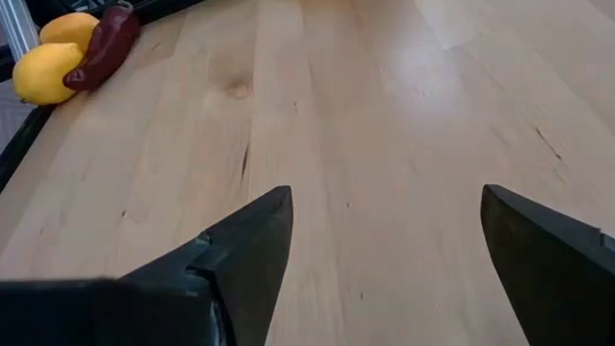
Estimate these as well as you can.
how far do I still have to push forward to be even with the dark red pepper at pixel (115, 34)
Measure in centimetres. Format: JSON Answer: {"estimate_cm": 30.1}
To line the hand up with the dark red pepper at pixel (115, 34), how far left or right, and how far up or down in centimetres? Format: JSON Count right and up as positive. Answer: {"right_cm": -25.7, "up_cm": 2.4}
